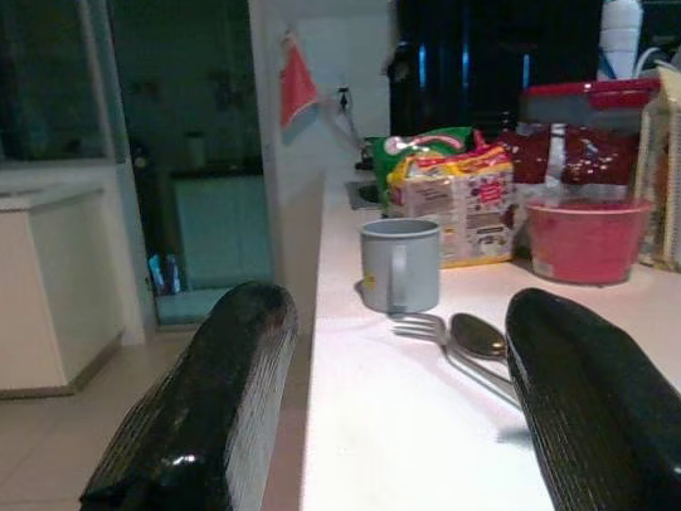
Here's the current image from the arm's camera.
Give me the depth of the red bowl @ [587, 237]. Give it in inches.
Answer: 19.8 inches.
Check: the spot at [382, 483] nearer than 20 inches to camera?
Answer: Yes.
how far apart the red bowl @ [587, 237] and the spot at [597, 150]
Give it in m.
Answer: 0.142 metres.
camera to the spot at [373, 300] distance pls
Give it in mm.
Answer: 482 millimetres.
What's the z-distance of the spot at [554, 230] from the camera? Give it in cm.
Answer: 52.0 centimetres.
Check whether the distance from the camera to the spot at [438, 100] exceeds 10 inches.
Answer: Yes.
